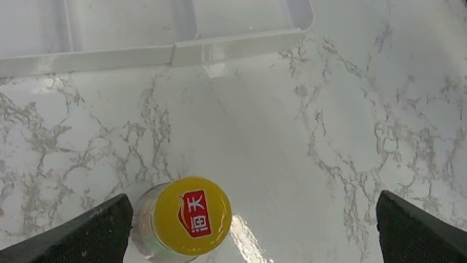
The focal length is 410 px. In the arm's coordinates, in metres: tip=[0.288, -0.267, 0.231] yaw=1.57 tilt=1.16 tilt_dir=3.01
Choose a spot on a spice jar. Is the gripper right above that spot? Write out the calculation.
Spice jar: at (181, 223)
Spot straight below the gripper: (233, 211)
Offset right in the picture: about -0.022 m
Offset up in the picture: about -0.006 m
Picture right, in the arm's axes = (cos(yaw), sin(yaw)) = (cos(1.57), sin(1.57)) = (0.001, 1.000)
Picture up, in the arm's axes = (-sin(yaw), cos(yaw)) = (-1.000, 0.001)
Move = offset right * picture right + offset up * picture up = -0.022 * (0.001, 1.000) + (-0.006) * (-1.000, 0.001) = (0.006, -0.022) m
New position = tip + move = (0.288, -0.267) + (0.006, -0.022) = (0.294, -0.289) m
Length of the move = sqrt(0.006^2 + (-0.022)^2) = 0.023 m
Lined up (within 0.02 m)? 0.023 >= 0.02, so no
